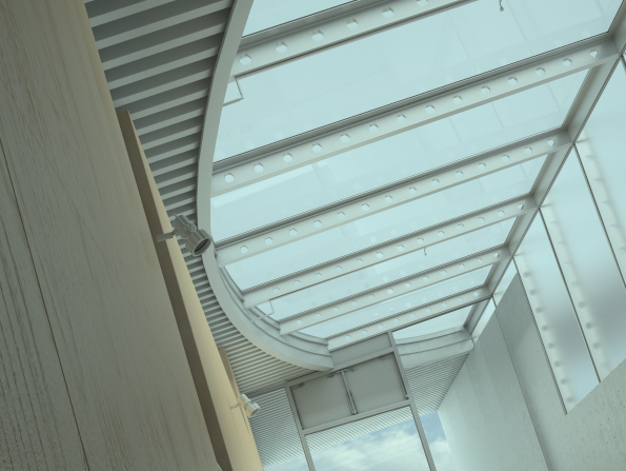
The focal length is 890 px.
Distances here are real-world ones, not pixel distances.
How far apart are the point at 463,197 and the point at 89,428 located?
37.7 ft

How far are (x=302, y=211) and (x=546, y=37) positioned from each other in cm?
319

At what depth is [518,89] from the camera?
9.70m

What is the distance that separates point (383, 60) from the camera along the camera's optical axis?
8.80m

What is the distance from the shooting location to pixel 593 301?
11645 mm

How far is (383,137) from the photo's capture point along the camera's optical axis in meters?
9.53

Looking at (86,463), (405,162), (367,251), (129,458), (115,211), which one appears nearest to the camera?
(86,463)

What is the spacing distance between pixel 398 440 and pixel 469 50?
769cm

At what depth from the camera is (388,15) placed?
8243mm

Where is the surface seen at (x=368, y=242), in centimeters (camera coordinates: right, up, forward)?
(75, -11, 1252)

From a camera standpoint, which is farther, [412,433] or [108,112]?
[412,433]

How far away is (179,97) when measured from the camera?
7.24m

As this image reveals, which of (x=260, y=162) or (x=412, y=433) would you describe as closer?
(x=260, y=162)

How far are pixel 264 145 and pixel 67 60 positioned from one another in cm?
693

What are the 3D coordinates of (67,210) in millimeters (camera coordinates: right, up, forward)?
(-389, 32, 1523)

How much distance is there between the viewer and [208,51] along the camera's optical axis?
6.89 metres

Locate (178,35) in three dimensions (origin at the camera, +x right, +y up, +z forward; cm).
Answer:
(-88, 125, 666)

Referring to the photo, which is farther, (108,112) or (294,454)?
(294,454)

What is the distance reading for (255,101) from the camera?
28.3 ft

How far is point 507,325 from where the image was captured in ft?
50.6

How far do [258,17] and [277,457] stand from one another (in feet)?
29.4

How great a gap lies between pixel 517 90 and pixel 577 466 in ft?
20.8

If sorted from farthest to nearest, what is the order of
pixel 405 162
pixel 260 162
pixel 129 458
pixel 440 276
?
pixel 440 276 > pixel 405 162 > pixel 260 162 > pixel 129 458
